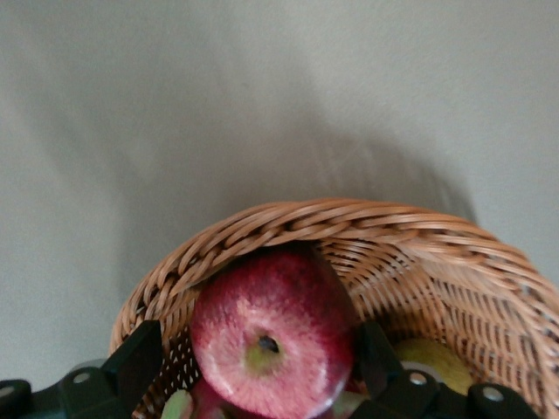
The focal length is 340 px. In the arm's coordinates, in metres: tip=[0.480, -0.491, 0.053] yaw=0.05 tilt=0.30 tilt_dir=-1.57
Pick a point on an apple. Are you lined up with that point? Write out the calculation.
Apple: pixel (272, 345)
Spot straight below the gripper: (261, 341)
Error right in the image ≈ 0.008 m
Error up in the image ≈ 0.019 m
Image right, in the arm's axes = (cos(yaw), sin(yaw)) = (cos(0.05), sin(0.05)) = (0.999, 0.050)
Image up, in the arm's axes = (-sin(yaw), cos(yaw)) = (-0.050, 0.999)
Move = error right × image right + error up × image up = 0.008 × (0.999, 0.050) + 0.019 × (-0.050, 0.999) = (0.007, 0.019) m
New position = tip + move = (0.480, -0.491) + (0.007, 0.019) = (0.487, -0.472) m
Length of the move = √(0.007² + 0.019²) = 0.02025 m
Lined up (within 0.02 m)? 0.02025 ≥ 0.02, so no
